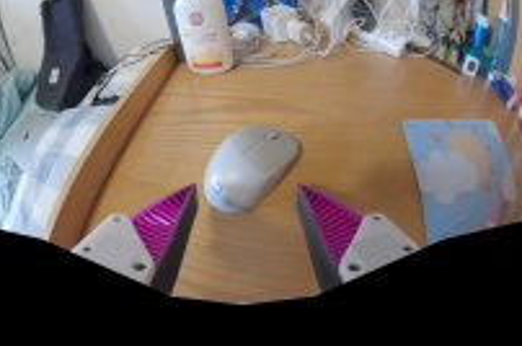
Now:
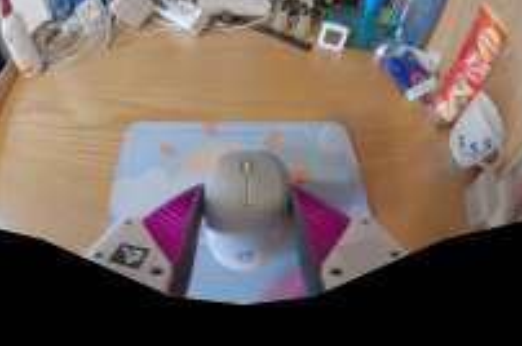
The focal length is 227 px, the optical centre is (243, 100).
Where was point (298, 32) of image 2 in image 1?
[451, 61]
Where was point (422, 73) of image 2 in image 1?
[511, 90]
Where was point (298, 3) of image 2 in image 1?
[451, 40]
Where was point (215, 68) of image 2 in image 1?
[426, 83]
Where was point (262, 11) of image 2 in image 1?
[428, 43]
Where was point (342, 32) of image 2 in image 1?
[476, 62]
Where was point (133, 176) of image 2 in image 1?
[425, 158]
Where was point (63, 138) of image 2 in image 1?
[332, 136]
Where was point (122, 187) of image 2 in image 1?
[422, 168]
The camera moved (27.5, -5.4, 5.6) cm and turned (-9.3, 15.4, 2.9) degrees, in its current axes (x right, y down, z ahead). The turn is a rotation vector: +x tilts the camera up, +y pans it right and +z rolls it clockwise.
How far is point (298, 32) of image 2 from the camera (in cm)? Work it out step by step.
Same point in image 1: (451, 61)
Lens distortion: too large to triangulate
Depth by eye ~ 38.1 cm
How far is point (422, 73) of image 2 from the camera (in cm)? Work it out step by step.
Same point in image 1: (511, 90)
Lens distortion: too large to triangulate
Depth by eye ~ 29.6 cm
